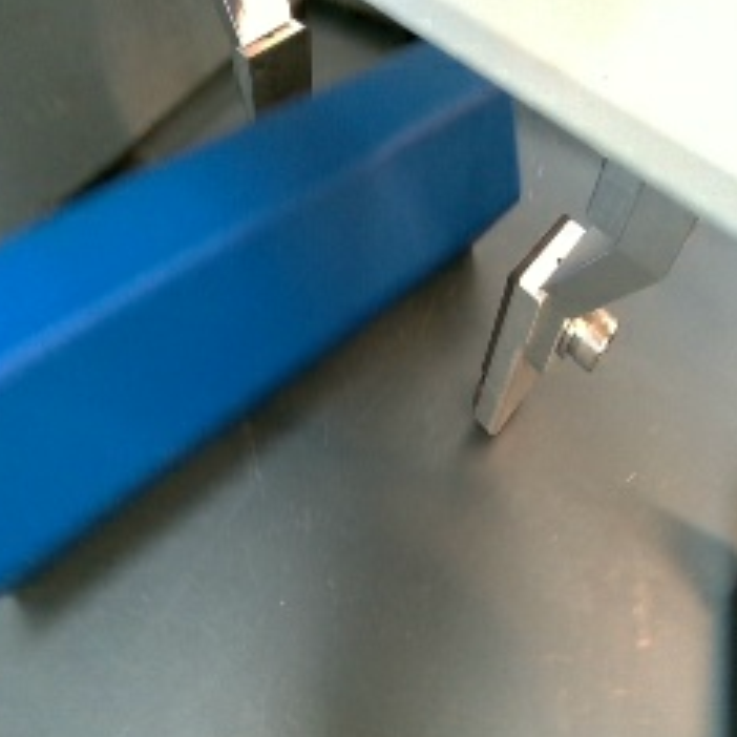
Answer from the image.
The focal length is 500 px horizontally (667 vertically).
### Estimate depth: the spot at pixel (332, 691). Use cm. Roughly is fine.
In camera coordinates, the spot at pixel (332, 691) has a depth of 10 cm.

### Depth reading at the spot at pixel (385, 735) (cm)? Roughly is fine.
The z-distance from the camera to the spot at pixel (385, 735) is 10 cm.

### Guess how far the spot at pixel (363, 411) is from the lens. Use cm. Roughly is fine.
The spot at pixel (363, 411) lies at roughly 13 cm from the camera.

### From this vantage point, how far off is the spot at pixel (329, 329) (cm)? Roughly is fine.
The depth of the spot at pixel (329, 329) is 12 cm.

